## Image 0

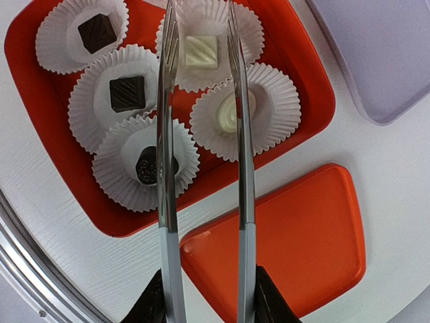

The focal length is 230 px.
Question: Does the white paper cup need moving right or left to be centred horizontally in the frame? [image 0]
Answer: Right

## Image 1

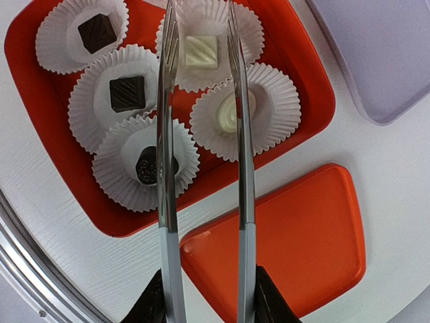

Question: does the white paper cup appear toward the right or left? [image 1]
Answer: Left

